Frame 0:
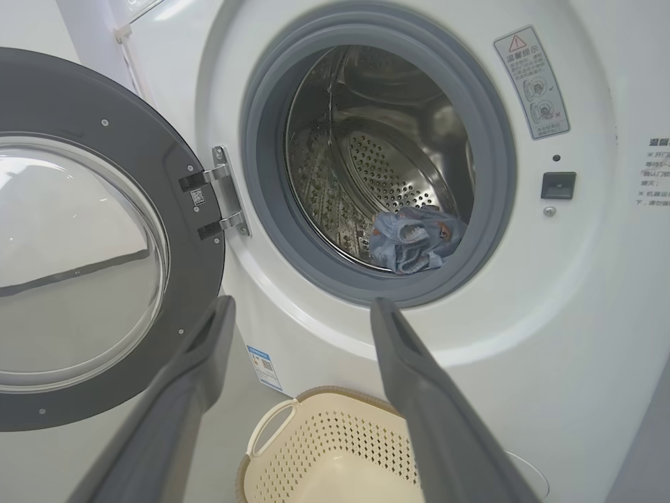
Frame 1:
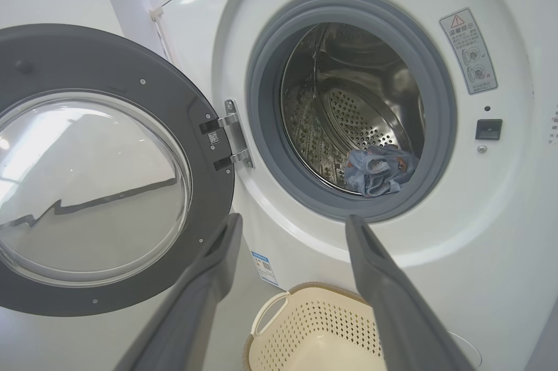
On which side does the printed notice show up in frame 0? right
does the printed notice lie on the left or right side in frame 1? right
